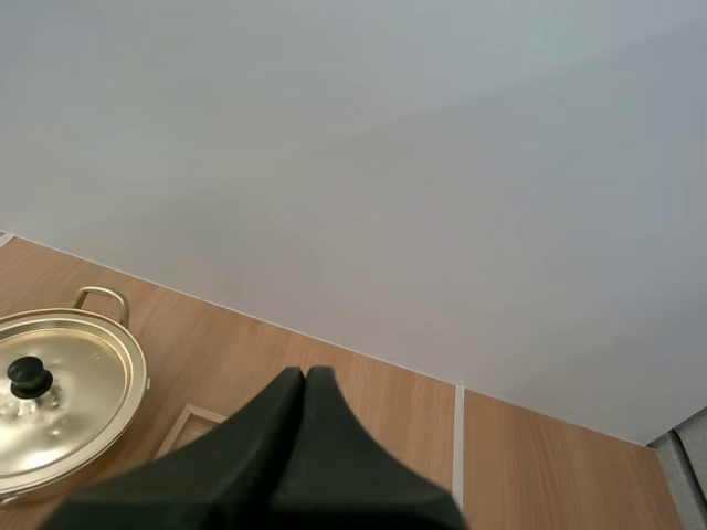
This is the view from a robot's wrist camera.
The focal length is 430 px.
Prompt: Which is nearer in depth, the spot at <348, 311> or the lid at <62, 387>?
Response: the lid at <62, 387>

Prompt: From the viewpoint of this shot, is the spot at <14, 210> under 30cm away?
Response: no

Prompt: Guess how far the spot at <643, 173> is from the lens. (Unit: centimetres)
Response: 33.6cm

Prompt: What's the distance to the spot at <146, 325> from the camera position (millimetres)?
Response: 506mm

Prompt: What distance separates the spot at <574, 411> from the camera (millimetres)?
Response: 540mm

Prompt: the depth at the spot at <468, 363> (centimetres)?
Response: 52.4cm

